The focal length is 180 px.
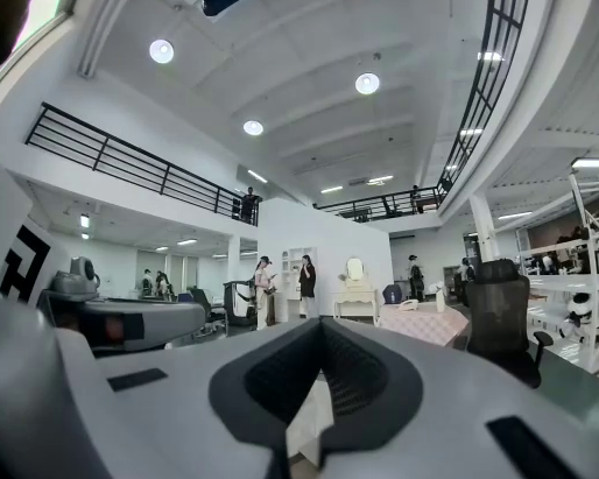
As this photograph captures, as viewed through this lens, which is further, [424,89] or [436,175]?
[436,175]

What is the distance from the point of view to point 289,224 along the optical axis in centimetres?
499.5

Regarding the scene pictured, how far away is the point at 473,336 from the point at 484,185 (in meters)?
2.467

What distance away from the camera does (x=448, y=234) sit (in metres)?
4.227

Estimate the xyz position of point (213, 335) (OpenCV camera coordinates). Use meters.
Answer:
(-1.757, 1.910, 3.175)

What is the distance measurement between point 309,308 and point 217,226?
302.7cm

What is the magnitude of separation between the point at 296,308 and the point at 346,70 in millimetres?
6116

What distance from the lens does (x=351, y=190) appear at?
8.135 metres

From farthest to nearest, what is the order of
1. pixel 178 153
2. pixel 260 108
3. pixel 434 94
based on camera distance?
pixel 260 108 > pixel 178 153 > pixel 434 94

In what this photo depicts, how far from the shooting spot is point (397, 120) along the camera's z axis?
4193 mm

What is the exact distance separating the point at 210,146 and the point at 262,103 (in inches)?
78.01

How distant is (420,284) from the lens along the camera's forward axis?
14.216 ft

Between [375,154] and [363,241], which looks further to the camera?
[375,154]

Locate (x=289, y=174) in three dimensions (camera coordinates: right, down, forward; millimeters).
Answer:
(-472, -2831, 7324)

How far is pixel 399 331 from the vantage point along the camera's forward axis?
1.207m

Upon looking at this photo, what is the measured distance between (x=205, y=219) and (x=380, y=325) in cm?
426.3

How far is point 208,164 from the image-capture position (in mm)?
4556

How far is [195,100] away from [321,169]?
16.718ft

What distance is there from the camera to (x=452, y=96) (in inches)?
98.30

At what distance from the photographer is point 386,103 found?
3.726 meters

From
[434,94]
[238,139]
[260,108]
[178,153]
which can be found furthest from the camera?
[238,139]

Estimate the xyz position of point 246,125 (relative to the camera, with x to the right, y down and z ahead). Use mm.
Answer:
(-1425, -2880, 3935)

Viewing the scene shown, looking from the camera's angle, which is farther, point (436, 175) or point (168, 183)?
point (436, 175)
